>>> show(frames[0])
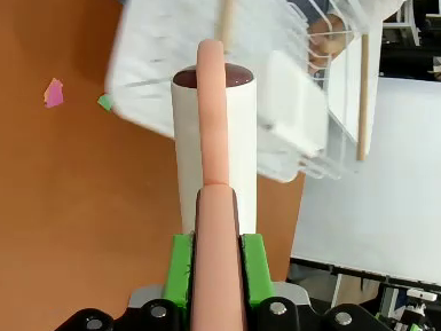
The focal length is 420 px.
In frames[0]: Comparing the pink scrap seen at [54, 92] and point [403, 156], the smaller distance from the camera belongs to the pink scrap seen at [54, 92].
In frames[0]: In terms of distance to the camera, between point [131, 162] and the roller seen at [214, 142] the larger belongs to point [131, 162].
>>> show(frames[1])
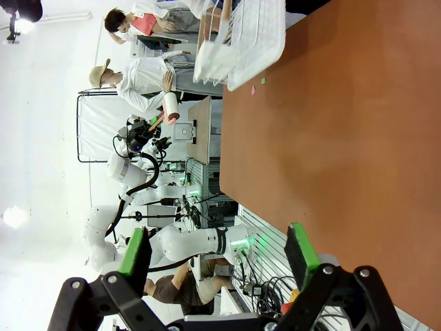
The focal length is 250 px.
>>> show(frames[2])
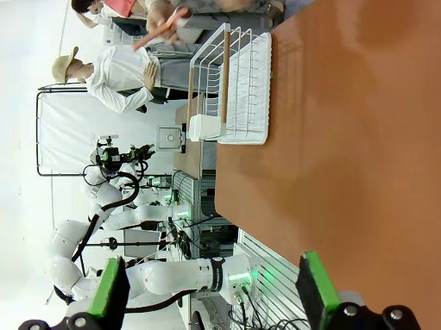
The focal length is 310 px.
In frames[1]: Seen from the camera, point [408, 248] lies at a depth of 30.3 cm.
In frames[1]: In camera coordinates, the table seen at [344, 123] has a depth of 46.5 cm.
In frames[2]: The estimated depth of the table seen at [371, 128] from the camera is 47.6 cm.
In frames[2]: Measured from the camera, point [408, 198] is 39.0 cm away.
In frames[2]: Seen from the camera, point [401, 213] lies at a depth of 40.2 cm.
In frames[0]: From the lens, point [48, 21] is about 42.3 cm away.
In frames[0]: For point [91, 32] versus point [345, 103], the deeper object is point [345, 103].
